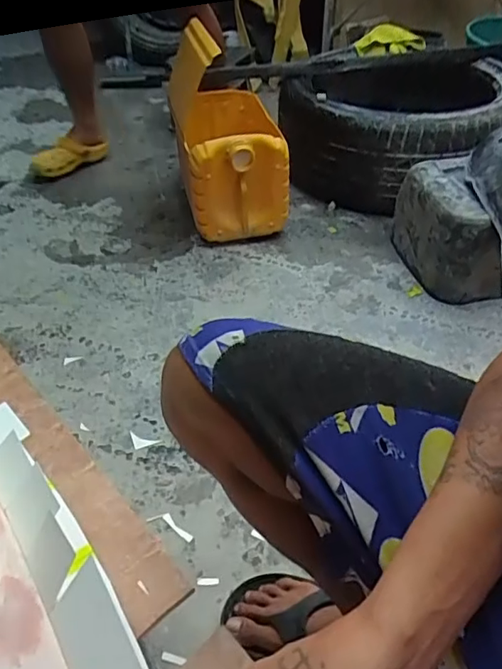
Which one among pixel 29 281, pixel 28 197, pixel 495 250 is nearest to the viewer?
pixel 495 250

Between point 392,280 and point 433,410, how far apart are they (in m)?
0.837

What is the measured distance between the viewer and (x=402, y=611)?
304 mm

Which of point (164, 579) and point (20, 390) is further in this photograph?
point (20, 390)

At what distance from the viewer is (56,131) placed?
6.243 ft

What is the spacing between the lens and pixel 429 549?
0.325m

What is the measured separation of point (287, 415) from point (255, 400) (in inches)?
1.01

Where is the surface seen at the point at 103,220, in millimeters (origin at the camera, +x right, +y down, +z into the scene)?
(-401, -310, 1449)

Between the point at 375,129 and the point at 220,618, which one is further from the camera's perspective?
the point at 375,129

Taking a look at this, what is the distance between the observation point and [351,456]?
38.2 centimetres

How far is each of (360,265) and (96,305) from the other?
0.614 metres

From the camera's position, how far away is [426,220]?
1.129m

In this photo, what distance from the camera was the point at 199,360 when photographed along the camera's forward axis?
1.253 ft

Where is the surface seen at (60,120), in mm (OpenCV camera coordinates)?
(-686, -770, 1916)

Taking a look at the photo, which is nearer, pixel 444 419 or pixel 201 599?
pixel 444 419

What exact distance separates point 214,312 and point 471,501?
861 millimetres

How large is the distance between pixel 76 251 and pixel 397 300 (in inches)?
31.31

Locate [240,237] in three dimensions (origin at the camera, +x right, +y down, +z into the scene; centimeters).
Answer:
(-2.6, -24.2, 132.9)

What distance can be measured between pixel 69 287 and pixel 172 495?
0.609 metres

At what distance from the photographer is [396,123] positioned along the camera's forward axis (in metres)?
1.263

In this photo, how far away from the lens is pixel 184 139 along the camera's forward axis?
120.7 cm

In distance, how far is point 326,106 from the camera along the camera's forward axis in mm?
1355

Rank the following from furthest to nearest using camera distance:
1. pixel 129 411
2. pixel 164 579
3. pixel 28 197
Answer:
pixel 28 197
pixel 129 411
pixel 164 579
